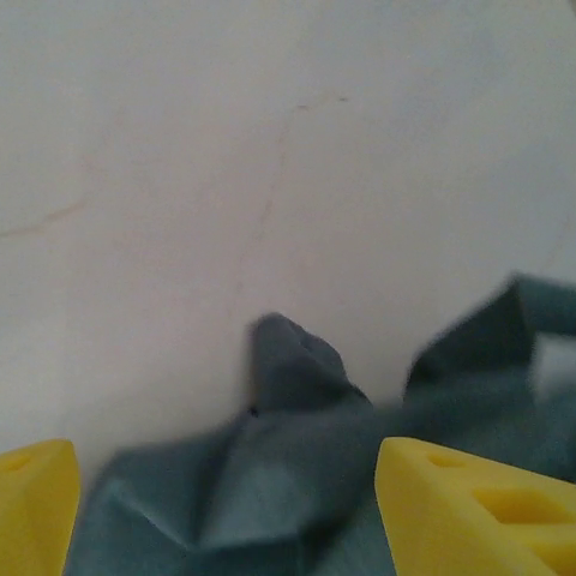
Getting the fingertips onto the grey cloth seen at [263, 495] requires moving 16 millimeters right, 96 millimeters down and 75 millimeters forward.
